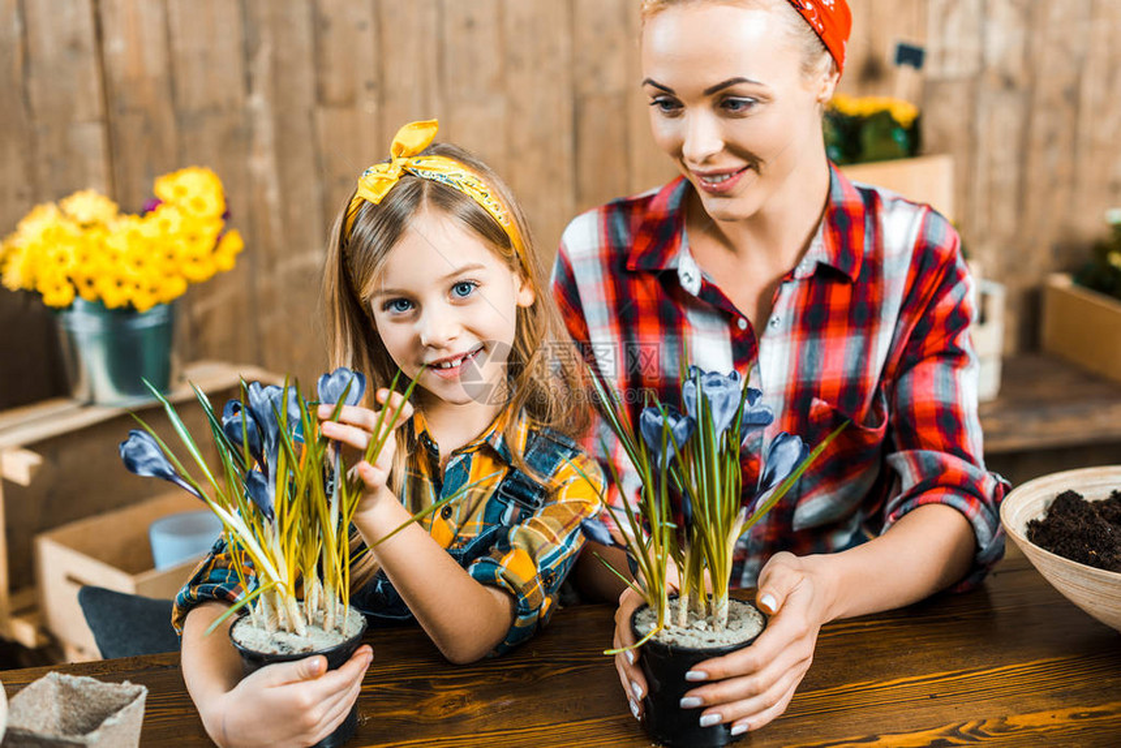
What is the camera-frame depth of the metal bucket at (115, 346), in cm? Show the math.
Opposite edges: (57, 337), (174, 337)
True size across the line of sight: about 27.5 cm
Size in pixels = 174 - 57 = 117 px
Focal length: about 1060 px
Depth = focal length * true size / size in pixels = 1060 * 27.5 / 117 = 249.1 cm
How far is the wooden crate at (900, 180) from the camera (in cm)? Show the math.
Opposite edges: (839, 167), (955, 215)
True size across the line of sight: about 34.0 cm
Size in pixels = sqrt((955 - 839)^2 + (215 - 167)^2) = 126 px
Depth = focal length * true size / size in pixels = 1060 * 34.0 / 126 = 286.0 cm
